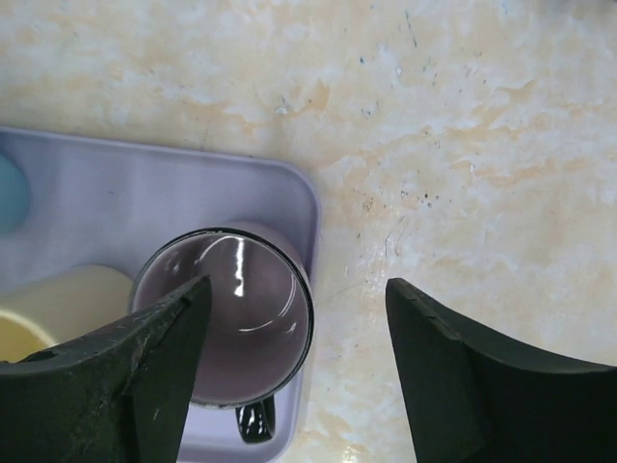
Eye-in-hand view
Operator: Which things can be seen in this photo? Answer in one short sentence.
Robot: A pale purple tray holds a dark-rimmed mug, a cream cup and part of a light blue object, on a marbled surface with two black gripper fingers in front.
Operator: From the camera's point of view, is point (362, 238) or point (246, 385) farther away?
Robot: point (362, 238)
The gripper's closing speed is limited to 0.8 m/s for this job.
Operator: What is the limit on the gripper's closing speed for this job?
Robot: The closing speed is limited to 0.8 m/s.
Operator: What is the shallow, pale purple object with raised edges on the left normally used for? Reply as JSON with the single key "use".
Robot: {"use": "holding and carrying items"}
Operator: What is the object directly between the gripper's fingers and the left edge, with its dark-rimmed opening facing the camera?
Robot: a mug
Operator: depth check: point (441, 378) vs point (340, 14), which is farther
Robot: point (340, 14)
Operator: In this picture, how far from the camera is the mauve cup at pixel (231, 318), in millimetres?
Robot: 265
